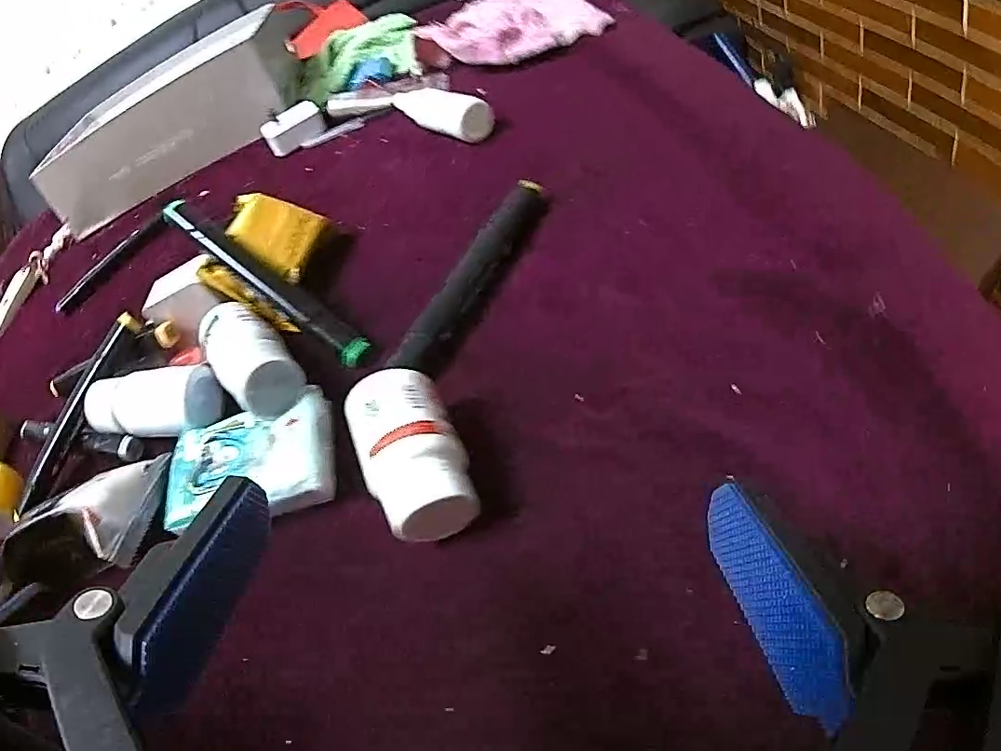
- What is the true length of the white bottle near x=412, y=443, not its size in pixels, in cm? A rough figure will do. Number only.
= 6
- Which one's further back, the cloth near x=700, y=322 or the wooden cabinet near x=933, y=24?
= wooden cabinet
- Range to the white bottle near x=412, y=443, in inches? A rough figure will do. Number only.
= 7
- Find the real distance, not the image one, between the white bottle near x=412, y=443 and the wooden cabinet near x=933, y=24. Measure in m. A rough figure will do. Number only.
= 0.83
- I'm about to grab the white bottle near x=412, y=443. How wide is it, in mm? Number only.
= 36
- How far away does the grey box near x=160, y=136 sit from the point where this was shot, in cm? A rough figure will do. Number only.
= 46
